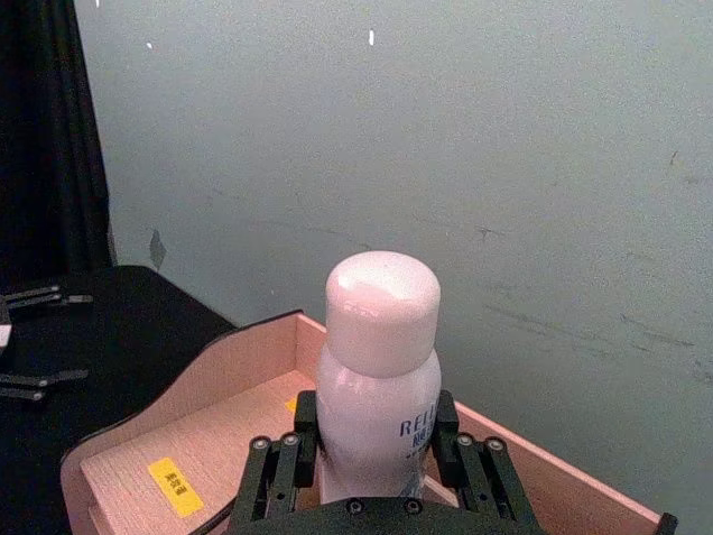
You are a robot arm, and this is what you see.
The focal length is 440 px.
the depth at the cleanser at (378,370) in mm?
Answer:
123
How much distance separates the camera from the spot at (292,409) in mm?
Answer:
338
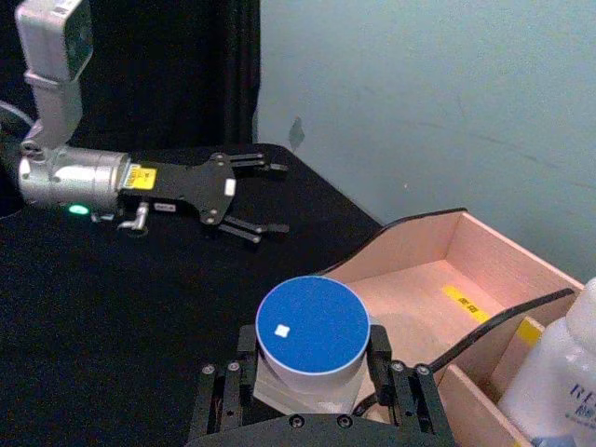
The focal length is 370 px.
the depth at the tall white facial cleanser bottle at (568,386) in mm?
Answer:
168
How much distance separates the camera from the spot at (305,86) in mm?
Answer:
727
